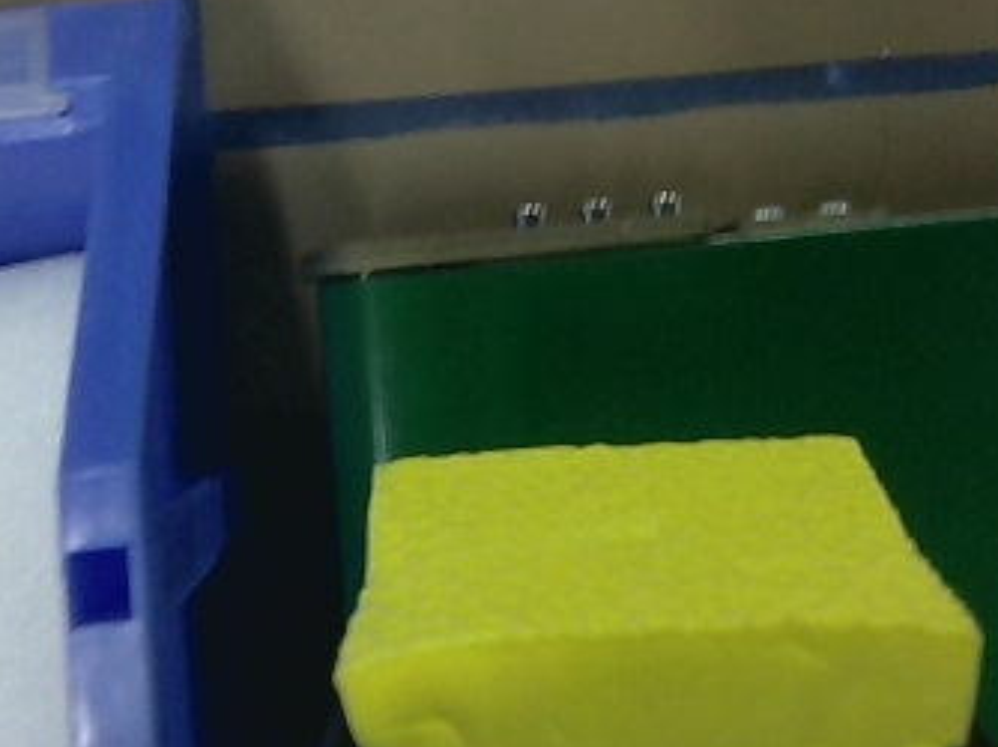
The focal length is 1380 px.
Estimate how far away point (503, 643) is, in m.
0.12
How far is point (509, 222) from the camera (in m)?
0.34
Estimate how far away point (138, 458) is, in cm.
19.7
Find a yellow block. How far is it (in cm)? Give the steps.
Location: (658, 667)
Endpoints: (336, 678), (978, 678)
Apparent span = 978 - 336 = 642 px
Physical span ≈ 5.8 cm
Distance = focal length × physical span / apparent span = 1380 × 5.8 / 642 = 12.5 cm
